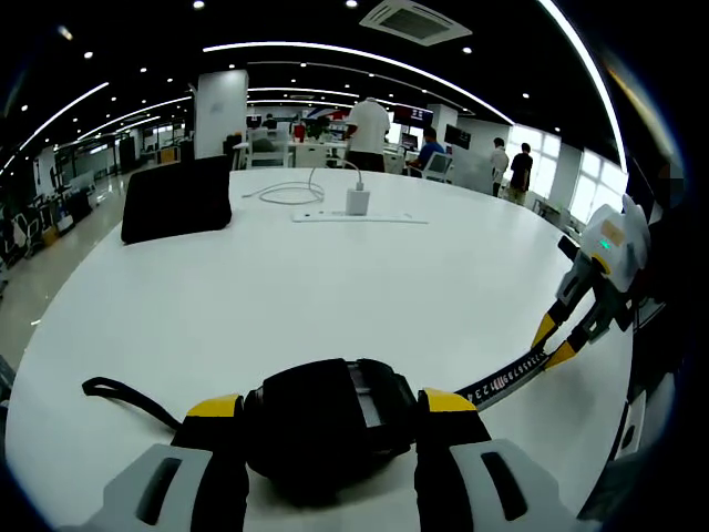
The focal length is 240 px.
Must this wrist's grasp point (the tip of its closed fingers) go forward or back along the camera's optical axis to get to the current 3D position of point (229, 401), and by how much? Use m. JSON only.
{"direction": "back", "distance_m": 0.030}

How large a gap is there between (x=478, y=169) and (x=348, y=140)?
200.9 centimetres

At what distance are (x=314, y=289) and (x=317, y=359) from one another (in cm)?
9.2

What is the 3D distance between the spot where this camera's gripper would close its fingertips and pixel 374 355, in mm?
85

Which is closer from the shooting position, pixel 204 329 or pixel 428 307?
pixel 204 329

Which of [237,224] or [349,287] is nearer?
[349,287]

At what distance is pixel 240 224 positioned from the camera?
1.260 ft

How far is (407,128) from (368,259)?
4.637 m

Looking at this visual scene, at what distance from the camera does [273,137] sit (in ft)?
7.845

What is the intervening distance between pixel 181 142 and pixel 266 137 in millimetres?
3732

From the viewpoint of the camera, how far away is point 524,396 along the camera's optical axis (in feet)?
0.516

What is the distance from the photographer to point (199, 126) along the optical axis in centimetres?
371.1

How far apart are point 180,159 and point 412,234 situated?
19.972ft

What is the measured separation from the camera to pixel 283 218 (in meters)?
0.418

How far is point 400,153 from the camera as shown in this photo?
131.09 inches

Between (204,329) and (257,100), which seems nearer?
(204,329)

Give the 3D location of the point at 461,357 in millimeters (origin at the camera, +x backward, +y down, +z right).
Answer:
(-199, 73, 117)

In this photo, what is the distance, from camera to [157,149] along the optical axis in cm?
387.2

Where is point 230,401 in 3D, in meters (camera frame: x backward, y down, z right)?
(-0.085, 0.052, -0.047)

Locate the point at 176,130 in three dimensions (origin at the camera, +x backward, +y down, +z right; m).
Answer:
(-3.841, -3.704, -4.003)

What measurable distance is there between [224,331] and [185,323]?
0.151ft

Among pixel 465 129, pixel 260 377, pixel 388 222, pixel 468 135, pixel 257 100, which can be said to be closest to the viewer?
pixel 260 377

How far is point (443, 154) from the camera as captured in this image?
2.689 meters

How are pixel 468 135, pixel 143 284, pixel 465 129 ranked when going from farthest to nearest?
1. pixel 465 129
2. pixel 468 135
3. pixel 143 284

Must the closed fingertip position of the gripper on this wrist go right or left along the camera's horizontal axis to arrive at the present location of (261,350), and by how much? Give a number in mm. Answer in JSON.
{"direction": "left", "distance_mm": 70}

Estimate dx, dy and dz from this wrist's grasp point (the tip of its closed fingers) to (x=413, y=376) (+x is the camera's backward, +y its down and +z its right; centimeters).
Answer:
(-6.4, 2.0, 5.8)

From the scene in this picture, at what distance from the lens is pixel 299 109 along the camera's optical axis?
200.61 inches
